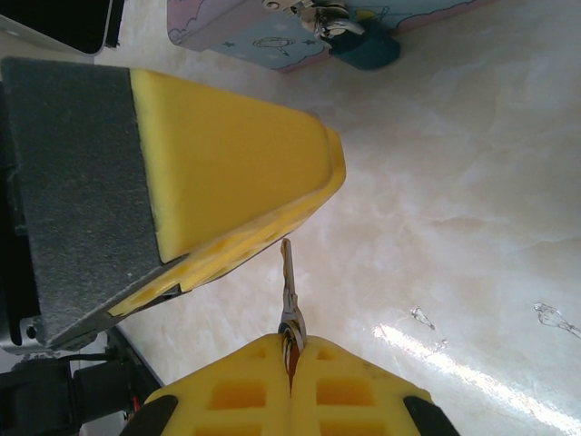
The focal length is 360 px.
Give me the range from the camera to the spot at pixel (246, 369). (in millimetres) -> About 74 millimetres.
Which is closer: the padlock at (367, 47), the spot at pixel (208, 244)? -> The spot at pixel (208, 244).
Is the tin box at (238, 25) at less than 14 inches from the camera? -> Yes.
